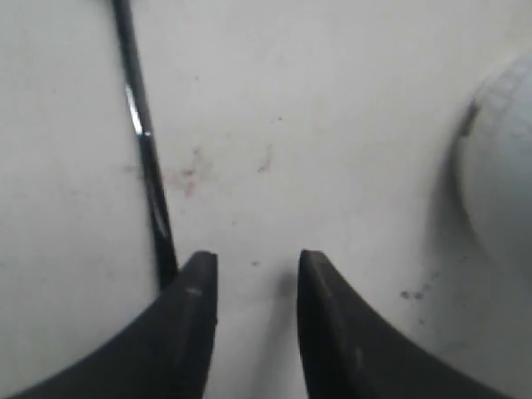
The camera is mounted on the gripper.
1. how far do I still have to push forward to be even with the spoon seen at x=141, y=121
~0.007 meters
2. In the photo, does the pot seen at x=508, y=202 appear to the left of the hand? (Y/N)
N
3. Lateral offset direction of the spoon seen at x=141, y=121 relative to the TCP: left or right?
left
